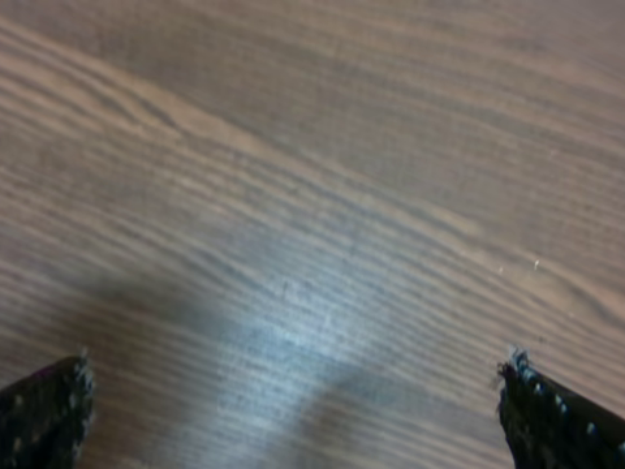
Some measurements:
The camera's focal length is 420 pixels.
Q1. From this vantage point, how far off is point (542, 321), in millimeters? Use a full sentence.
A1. The camera is separated from point (542, 321) by 178mm.

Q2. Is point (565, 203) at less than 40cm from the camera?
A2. yes

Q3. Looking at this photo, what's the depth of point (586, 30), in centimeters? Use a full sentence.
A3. The distance from the camera to point (586, 30) is 24.6cm.

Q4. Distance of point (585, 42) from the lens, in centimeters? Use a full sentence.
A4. Point (585, 42) is at a depth of 24.2cm.

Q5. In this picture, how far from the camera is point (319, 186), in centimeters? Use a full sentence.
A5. The camera is separated from point (319, 186) by 16.7cm.

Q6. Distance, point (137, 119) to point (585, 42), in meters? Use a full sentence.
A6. From point (137, 119) to point (585, 42) it is 0.246m.

